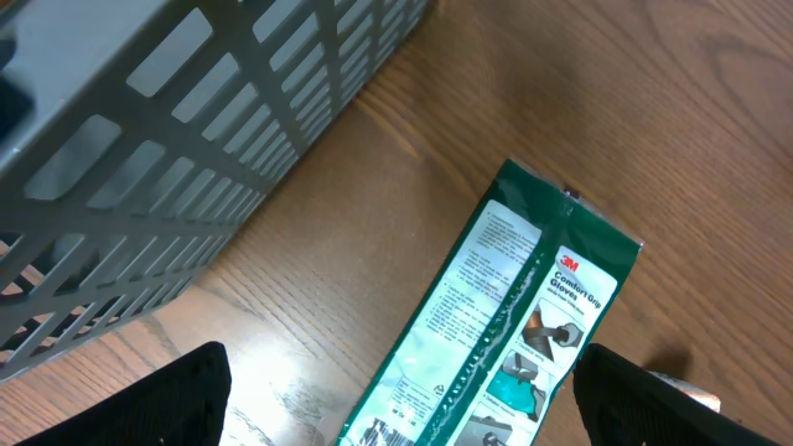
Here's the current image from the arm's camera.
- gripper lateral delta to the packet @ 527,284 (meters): right 0.104
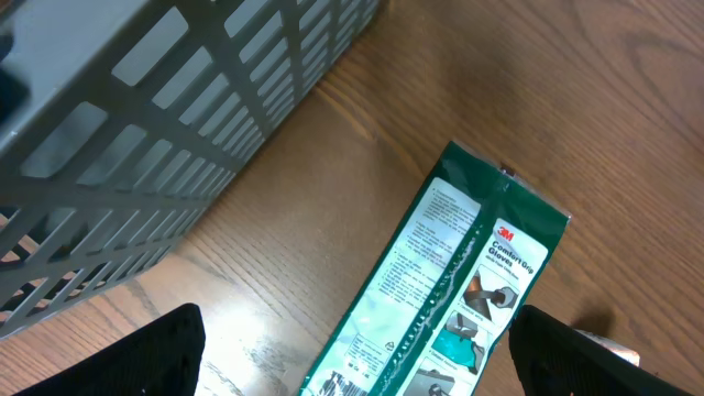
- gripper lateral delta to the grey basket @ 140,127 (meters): left 0.074
